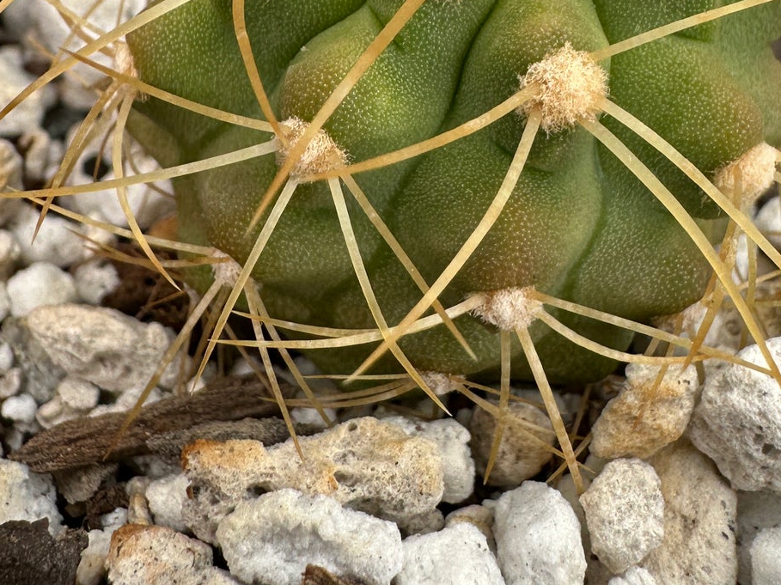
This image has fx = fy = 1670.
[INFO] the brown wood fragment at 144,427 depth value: 9 centimetres
